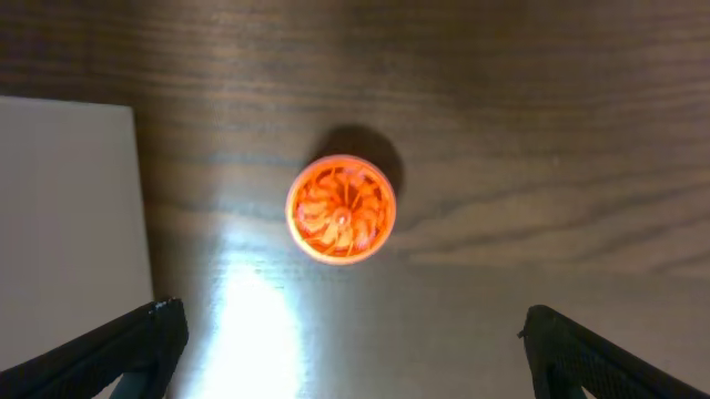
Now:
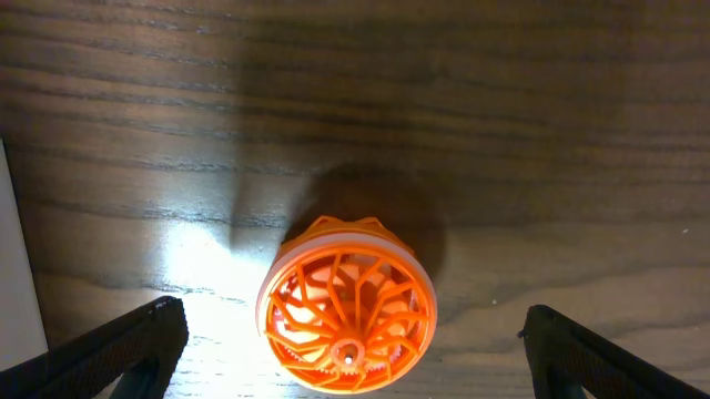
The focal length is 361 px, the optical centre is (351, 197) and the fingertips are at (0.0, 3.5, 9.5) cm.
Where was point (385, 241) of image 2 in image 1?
[362, 159]
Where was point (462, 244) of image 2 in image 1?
[414, 171]
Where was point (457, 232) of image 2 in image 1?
[411, 164]
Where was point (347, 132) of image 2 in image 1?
[339, 103]
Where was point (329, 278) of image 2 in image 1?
[329, 182]
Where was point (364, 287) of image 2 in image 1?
[350, 188]
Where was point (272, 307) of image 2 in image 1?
[296, 203]
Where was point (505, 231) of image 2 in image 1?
[441, 163]
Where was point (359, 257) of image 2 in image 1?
[347, 169]
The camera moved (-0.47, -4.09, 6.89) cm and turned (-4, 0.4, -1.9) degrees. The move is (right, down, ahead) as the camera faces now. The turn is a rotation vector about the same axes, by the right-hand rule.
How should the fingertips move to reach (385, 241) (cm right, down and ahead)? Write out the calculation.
In image 1: (362, 159)
Lens distortion: small
With the camera's turn undone = (362, 159) rotated by (4, -0.4, 1.9) degrees = (361, 134)
Disparity in y = 134 - 241 = -107 px
Pixels from centre = 134 - 197 = -63 px
Depth = (focal length * move down - pixels from centre * move ahead) / disparity = (361 * (-4.09) - (-63) * 6.89) / (-107) = (-1476.49 - (-434.07)) / (-107) = -1042.42 / (-107) = 9.7 cm
Right of the camera = (x - centre x) * depth / focal length = (385 - 351) * 9.7 / 361 = 0.9 cm
Down from the camera = (y - centre y) * depth / focal length = (241 - 197) * 9.7 / 361 = 1.2 cm
From the fingertips = (right, down, depth) - fingertips = (0.9, 1.2, 9.7) - (0.0, 3.5, 9.5) = (0.9, -2.3, 0.2) cm
Between the fingers? no
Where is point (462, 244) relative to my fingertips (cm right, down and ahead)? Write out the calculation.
In image 1: (414, 171)
Lens distortion: small
With the camera's turn undone = (414, 171) rotated by (4, -0.4, 1.9) degrees = (413, 148)
Disparity in y = 148 - 244 = -96 px
Pixels from centre = 148 - 197 = -49 px
Depth = (focal length * move down - pixels from centre * move ahead) / disparity = (361 * (-4.09) - (-49) * 6.89) / (-96) = (-1476.49 - (-337.61)) / (-96) = -1138.88 / (-96) = 11.9 cm
Right of the camera = (x - centre x) * depth / focal length = (462 - 351) * 11.9 / 361 = 3.7 cm
Down from the camera = (y - centre y) * depth / focal length = (244 - 197) * 11.9 / 361 = 1.5 cm
From the fingertips = (right, down, depth) - fingertips = (3.7, 1.5, 11.9) - (0.0, 3.5, 9.5) = (3.7, -2.0, 2.4) cm
Between the fingers? no
